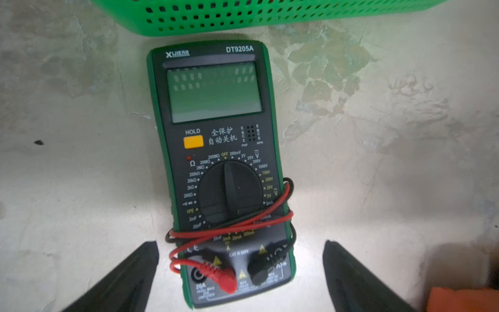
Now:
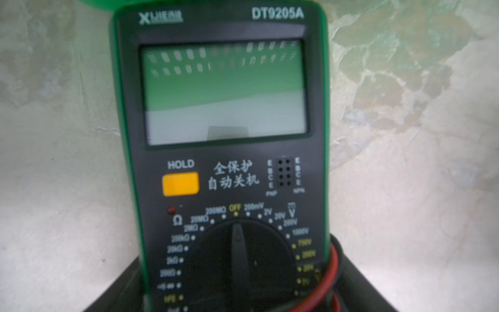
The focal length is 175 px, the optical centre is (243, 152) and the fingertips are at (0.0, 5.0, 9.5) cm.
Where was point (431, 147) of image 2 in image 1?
[350, 126]
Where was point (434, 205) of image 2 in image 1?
[354, 163]
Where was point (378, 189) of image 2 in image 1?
[319, 153]
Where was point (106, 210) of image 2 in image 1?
[137, 170]
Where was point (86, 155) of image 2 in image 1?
[124, 130]
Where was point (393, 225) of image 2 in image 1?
[330, 177]
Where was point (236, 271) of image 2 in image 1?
[228, 190]
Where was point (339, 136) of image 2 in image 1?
[294, 119]
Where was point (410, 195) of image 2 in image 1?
[339, 157]
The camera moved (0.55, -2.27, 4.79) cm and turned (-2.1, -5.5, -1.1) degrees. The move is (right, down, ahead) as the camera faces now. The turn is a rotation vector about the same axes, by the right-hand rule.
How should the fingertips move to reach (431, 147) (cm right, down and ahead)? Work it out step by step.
Same point in image 1: (350, 126)
Lens distortion: small
With the camera's turn undone = (350, 126) rotated by (2.1, 5.5, 1.1) degrees = (376, 120)
Disparity in x = 376 - 431 = -55 px
Pixels from centre = 376 - 243 = 133 px
Depth = (focal length * move right - pixels from centre * move ahead) / disparity = (175 * 0.55 - 133 * 4.79) / (-55) = (96.25 - 637.07) / (-55) = -540.82 / (-55) = 9.8 cm
Right of the camera ≈ 10.7 cm
Down from the camera ≈ -0.2 cm
From the fingertips = (right, down, depth) - fingertips = (10.7, -0.2, 9.8) - (0.0, 5.0, 9.5) = (10.7, -5.2, 0.3) cm
Would closing now pinch that exact spot? no
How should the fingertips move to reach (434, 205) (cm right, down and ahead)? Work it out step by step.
Same point in image 1: (354, 163)
Lens distortion: small
With the camera's turn undone = (354, 163) rotated by (2.1, 5.5, 1.1) degrees = (379, 160)
Disparity in x = 379 - 434 = -55 px
Pixels from centre = 379 - 243 = 136 px
Depth = (focal length * move right - pixels from centre * move ahead) / disparity = (175 * 0.55 - 136 * 4.79) / (-55) = (96.25 - 651.44) / (-55) = -555.19 / (-55) = 10.1 cm
Right of the camera ≈ 11.1 cm
Down from the camera ≈ 2.9 cm
From the fingertips = (right, down, depth) - fingertips = (11.1, 2.9, 10.1) - (0.0, 5.0, 9.5) = (11.1, -2.1, 0.6) cm
Would closing now pinch that exact spot? no
